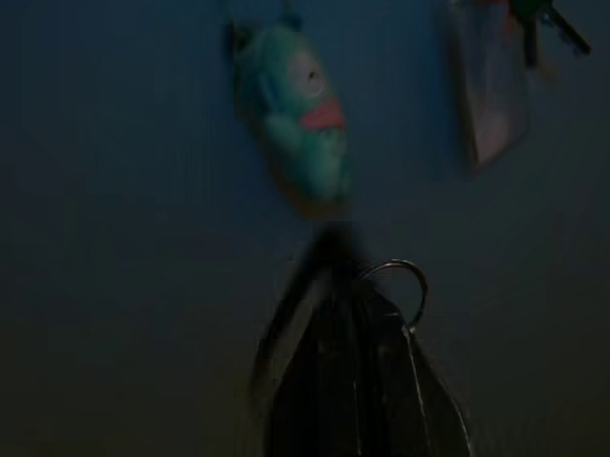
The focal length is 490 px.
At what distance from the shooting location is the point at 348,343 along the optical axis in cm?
8.7

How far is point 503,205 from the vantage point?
0.31 meters

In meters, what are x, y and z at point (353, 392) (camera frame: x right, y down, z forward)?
(0.008, 0.026, 0.077)

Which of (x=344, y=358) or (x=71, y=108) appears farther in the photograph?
(x=71, y=108)

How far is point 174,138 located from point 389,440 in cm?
24.8

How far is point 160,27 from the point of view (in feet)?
0.86

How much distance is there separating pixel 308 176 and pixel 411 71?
0.09 metres

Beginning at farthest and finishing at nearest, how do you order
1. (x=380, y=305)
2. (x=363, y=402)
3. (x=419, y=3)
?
(x=419, y=3) > (x=380, y=305) > (x=363, y=402)

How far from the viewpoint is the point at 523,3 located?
0.27 meters

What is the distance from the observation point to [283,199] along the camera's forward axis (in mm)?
300

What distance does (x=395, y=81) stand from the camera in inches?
10.93

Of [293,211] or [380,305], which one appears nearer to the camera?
[380,305]

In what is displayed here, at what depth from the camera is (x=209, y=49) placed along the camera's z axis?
0.27 metres

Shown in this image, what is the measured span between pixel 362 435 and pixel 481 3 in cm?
26.0

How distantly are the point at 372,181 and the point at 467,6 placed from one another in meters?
0.11

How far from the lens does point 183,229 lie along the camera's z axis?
1.018 feet

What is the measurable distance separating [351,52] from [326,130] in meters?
0.05

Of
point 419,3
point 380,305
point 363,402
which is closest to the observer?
point 363,402

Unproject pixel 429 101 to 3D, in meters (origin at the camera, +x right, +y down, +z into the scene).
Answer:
(0.071, -0.072, 0.283)

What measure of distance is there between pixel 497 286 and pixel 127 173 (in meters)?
0.25

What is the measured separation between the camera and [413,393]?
78mm

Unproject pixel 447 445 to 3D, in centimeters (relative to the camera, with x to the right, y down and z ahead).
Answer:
(2.1, 3.2, 7.2)
